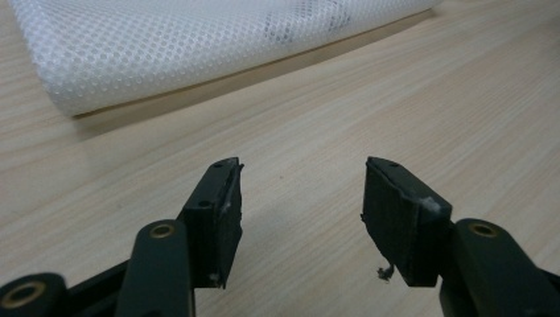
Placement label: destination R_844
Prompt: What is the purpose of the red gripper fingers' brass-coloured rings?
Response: The gripper fingers are black rather than red, and the purpose of the brass-coloured rings at their joints cannot be confirmed from the photo.

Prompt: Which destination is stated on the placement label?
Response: R_844

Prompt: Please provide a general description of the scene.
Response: Two dark jaws extend into the view from the lower edge, held apart with nothing between them. Beyond them, a white, textured, mesh-like item with some dark markings rests on a light surface with a wood-grain pattern.

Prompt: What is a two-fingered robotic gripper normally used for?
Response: Grasping and holding objects.

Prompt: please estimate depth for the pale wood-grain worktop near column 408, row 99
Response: 19.7 cm

